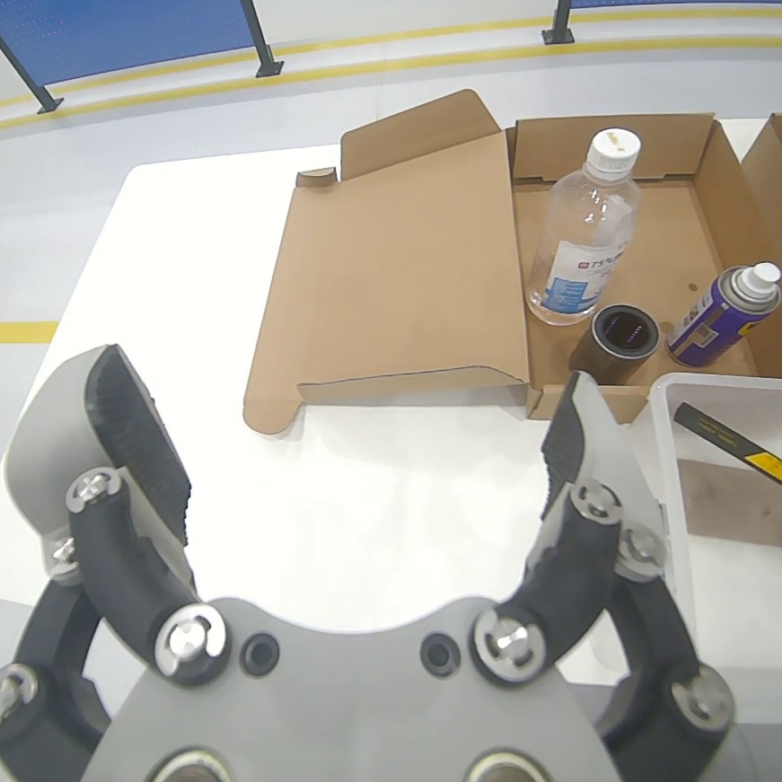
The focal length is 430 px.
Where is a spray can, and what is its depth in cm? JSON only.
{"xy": [747, 294], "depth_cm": 29.4}
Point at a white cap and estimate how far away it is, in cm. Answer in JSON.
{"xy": [615, 149], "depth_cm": 27.1}
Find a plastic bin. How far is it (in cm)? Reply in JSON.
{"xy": [763, 597], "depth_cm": 29.0}
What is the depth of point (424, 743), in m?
0.051
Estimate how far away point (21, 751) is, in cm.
5.6
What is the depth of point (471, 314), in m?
0.379
